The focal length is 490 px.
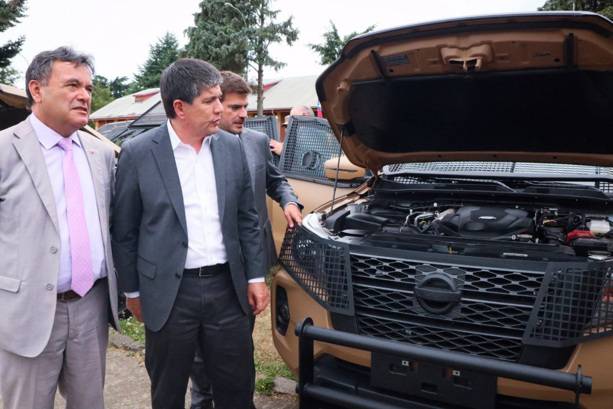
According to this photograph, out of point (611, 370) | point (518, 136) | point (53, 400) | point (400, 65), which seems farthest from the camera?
point (518, 136)

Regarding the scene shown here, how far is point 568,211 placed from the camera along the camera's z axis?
269cm

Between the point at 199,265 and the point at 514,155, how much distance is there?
6.70ft

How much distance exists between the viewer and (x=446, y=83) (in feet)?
8.95

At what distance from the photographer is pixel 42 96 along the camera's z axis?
1967 mm

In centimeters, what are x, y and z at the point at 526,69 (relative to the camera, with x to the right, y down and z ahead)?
(109, -67, 243)

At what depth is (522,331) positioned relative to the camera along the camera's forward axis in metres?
1.86

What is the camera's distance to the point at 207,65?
2.25m

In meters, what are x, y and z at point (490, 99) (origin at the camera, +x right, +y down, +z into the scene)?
(1.05, -0.60, 2.79)

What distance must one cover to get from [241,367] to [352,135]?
4.95ft

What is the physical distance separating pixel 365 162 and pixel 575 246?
141 cm

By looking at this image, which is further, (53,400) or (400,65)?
(400,65)

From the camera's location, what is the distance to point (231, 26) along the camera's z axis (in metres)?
28.7

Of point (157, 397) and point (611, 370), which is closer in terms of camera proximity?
point (611, 370)

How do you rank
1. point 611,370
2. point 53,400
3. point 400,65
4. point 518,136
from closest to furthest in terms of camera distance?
point 611,370 < point 53,400 < point 400,65 < point 518,136

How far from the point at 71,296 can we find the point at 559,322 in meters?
1.92

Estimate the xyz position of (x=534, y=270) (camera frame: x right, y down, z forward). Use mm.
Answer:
(878, 254, 1886)

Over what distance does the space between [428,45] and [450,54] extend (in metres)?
0.11

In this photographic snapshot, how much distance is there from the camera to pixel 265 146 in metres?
3.04

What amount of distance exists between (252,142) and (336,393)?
5.07 ft

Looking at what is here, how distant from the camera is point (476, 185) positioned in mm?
3061

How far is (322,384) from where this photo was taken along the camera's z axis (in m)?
2.16

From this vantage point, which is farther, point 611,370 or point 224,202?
point 224,202
